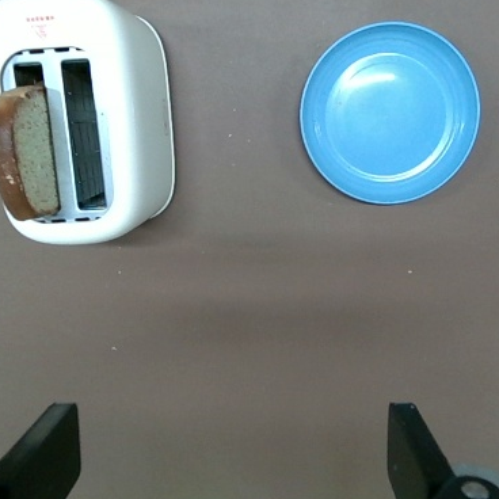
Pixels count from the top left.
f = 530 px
Please find the distance between the slice located at column 18, row 118 and the gripper's fingertips. 12.8 in
Please find the distance between the toaster located at column 96, row 54 and the gripper's fingertips. 14.4 in
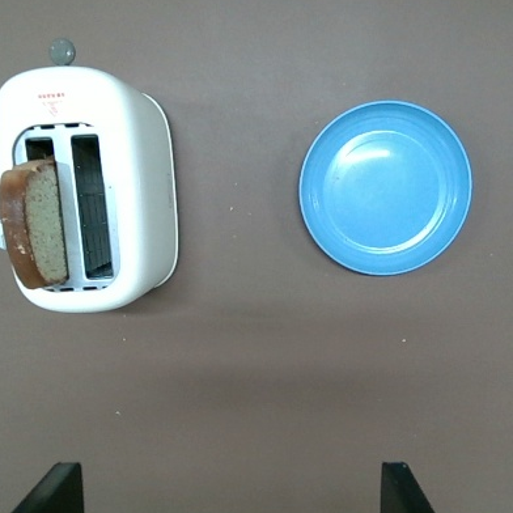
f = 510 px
Please find the distance between the toaster located at column 73, row 115 and the gripper's fingertips. 14.9 in
Please find the distance between the slice located at column 30, row 200 and the gripper's fingertips. 12.6 in
